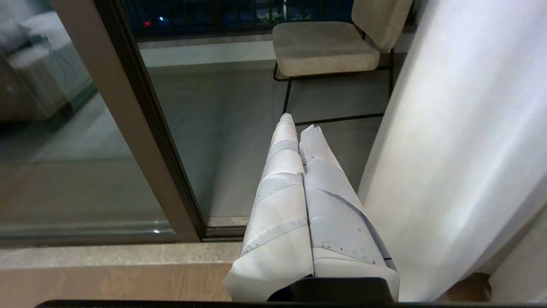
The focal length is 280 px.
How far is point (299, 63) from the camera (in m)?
1.42
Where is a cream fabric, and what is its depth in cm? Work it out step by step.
Pixel: (322, 47)
Edges: (274, 50), (367, 43)
Apparent size = √((367 − 274)² + (50 − 43)²) = 93 px
Real size ≈ 52.0 cm
Depth = focal length × real size / apparent size = 280 × 52.0 / 93 = 156.6 cm
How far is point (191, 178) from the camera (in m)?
1.42
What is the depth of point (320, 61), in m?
1.43
